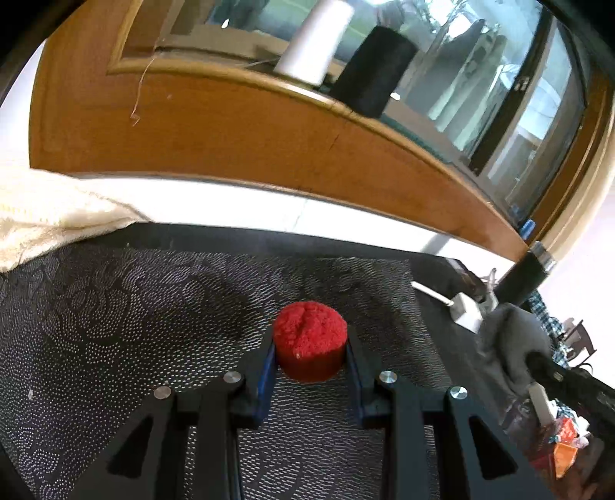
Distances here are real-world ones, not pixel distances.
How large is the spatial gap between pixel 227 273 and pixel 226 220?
84mm

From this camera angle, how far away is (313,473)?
4.42 inches

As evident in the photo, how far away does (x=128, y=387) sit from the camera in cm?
10.0

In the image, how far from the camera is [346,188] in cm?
27.1

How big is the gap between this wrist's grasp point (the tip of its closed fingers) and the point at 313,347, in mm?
37

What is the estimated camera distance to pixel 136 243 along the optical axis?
18.0 centimetres

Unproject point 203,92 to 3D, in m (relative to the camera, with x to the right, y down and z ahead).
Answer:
(-0.087, -0.145, 0.137)

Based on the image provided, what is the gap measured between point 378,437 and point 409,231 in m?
0.332

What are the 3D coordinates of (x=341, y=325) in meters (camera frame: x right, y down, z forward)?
(0.014, 0.025, 0.104)

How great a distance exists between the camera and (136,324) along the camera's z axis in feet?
0.424

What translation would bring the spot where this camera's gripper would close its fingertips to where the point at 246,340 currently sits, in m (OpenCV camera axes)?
(-0.046, 0.015, 0.030)

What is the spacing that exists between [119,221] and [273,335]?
0.214 metres

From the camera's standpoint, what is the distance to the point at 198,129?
162 millimetres

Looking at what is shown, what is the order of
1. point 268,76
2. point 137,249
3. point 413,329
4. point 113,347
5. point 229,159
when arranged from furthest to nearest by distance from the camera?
point 413,329 > point 229,159 > point 137,249 > point 268,76 > point 113,347

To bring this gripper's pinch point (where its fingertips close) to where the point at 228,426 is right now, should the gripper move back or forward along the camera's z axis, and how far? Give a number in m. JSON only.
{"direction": "back", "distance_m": 0.077}

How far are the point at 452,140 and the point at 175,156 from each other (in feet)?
2.277

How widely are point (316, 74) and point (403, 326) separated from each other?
281mm

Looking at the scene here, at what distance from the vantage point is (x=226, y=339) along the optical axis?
0.155m

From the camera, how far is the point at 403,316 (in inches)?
10.00

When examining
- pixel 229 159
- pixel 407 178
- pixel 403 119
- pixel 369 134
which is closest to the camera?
pixel 229 159

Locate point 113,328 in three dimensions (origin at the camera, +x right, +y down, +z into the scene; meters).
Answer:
(-0.137, 0.040, 0.118)

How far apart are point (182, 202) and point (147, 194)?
42 millimetres

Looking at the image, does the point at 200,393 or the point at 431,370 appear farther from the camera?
the point at 431,370

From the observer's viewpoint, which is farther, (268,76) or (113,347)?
(268,76)

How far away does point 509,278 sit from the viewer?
33.6 cm

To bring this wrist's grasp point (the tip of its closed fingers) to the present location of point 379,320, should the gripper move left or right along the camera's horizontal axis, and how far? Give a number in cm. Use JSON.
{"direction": "right", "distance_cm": 7.2}

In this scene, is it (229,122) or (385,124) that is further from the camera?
(385,124)
